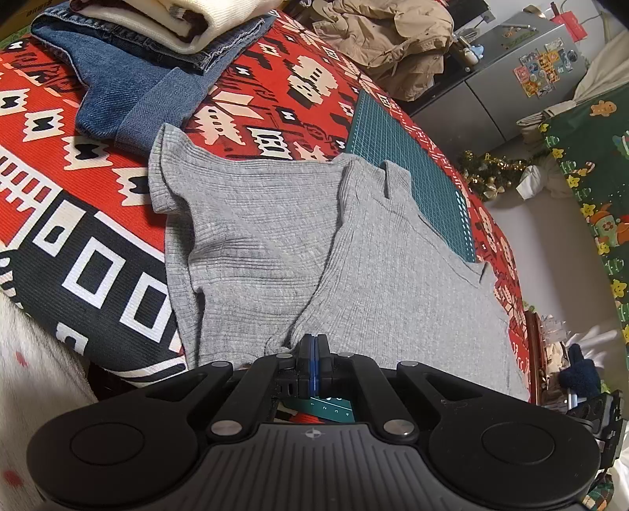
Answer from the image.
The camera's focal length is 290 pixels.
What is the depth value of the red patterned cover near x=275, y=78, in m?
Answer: 0.253m
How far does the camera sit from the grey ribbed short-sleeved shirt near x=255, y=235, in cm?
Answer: 15.7cm
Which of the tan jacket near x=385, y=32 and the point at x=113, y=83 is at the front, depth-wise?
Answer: the point at x=113, y=83
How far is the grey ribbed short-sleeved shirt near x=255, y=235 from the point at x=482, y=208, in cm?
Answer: 63.7cm
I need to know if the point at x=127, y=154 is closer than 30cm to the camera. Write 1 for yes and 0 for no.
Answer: 1
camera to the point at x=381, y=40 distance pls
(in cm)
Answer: 76.7cm
